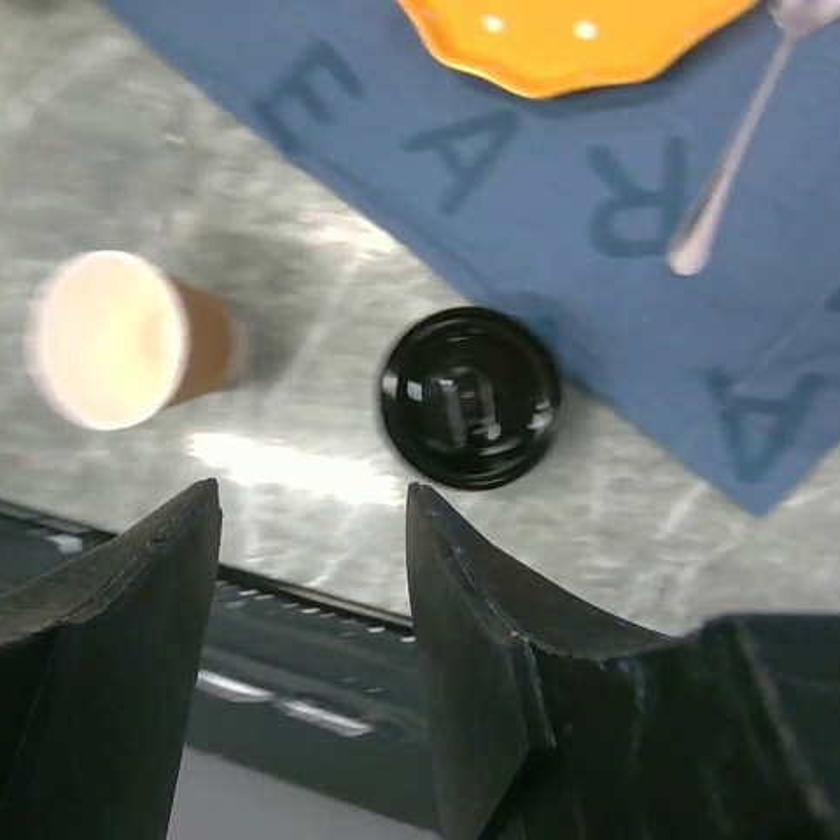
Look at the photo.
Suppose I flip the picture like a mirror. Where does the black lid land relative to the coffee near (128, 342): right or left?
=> left
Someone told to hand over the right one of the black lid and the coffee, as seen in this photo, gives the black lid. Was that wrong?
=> no
